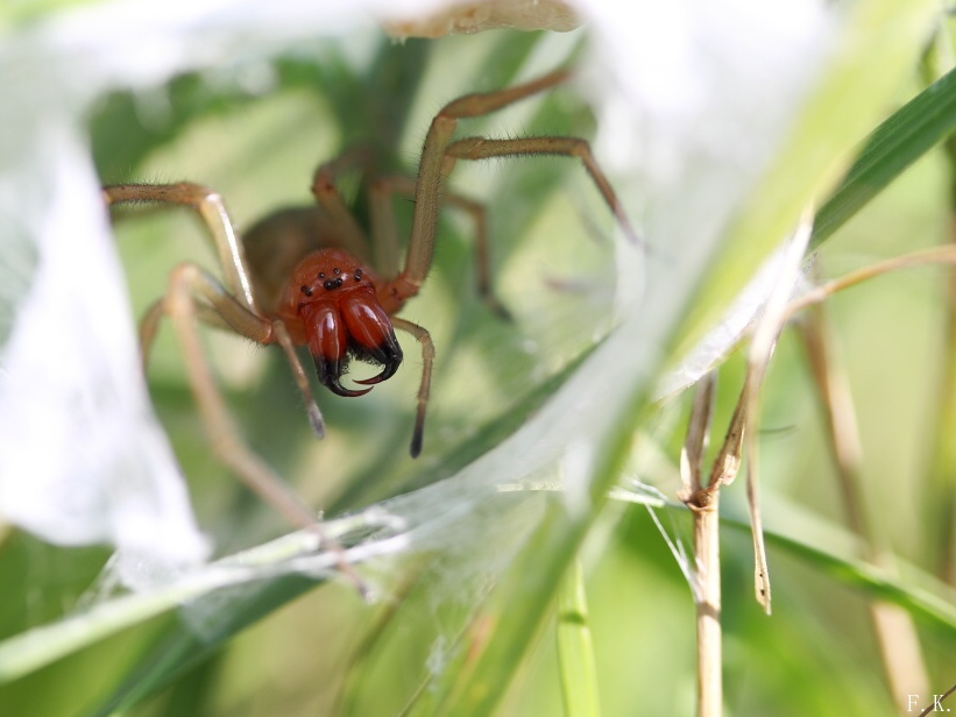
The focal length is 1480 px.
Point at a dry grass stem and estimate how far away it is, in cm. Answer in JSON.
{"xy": [856, 511], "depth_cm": 6.3}
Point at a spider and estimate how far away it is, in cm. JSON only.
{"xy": [332, 275], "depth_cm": 6.2}
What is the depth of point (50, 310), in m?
0.050
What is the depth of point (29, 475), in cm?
5.4
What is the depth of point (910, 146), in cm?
4.5
